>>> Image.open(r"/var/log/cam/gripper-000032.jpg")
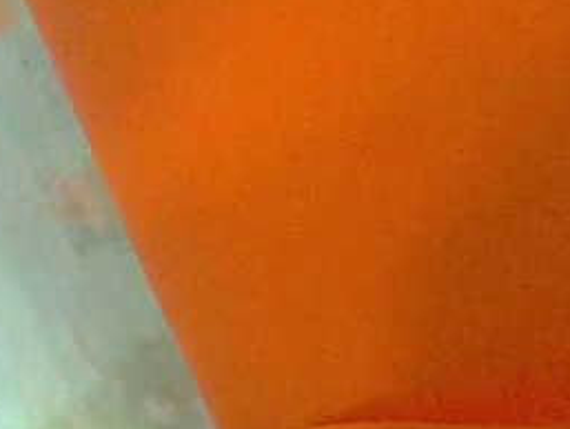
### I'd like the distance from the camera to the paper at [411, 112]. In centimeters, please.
7.0

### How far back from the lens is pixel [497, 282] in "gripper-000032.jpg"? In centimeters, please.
6.7

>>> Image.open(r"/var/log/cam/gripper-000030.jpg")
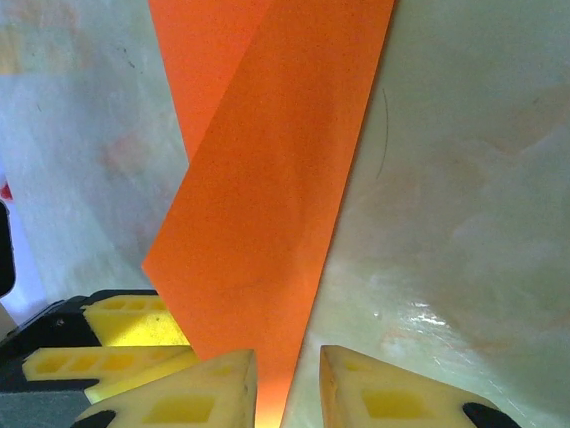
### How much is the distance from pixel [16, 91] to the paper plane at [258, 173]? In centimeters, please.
36.5

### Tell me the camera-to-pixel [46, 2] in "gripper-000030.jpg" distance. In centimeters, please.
23.9

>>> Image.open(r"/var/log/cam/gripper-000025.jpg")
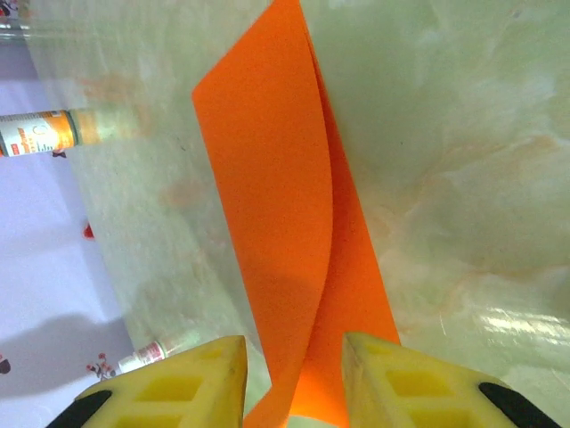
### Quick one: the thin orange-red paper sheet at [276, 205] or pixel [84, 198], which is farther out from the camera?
pixel [84, 198]

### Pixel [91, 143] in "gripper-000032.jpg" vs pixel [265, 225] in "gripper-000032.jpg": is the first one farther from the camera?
Yep

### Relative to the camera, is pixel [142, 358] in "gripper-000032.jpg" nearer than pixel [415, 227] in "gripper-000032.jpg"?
Nope

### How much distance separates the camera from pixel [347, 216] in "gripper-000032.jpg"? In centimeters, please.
8.2

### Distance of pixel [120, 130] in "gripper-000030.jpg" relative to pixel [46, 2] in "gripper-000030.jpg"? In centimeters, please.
11.1

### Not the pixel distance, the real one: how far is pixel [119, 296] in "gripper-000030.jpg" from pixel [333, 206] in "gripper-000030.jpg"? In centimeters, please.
13.5

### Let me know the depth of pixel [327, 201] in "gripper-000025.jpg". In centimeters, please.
14.1

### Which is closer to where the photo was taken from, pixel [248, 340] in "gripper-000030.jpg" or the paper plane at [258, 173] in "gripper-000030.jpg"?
paper plane at [258, 173] in "gripper-000030.jpg"

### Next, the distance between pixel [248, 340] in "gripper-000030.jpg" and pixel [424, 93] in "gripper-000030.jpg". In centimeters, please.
10.3

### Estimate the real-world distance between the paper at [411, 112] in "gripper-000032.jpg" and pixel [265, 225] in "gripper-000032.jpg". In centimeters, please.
3.0

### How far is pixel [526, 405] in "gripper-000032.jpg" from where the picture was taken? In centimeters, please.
6.8

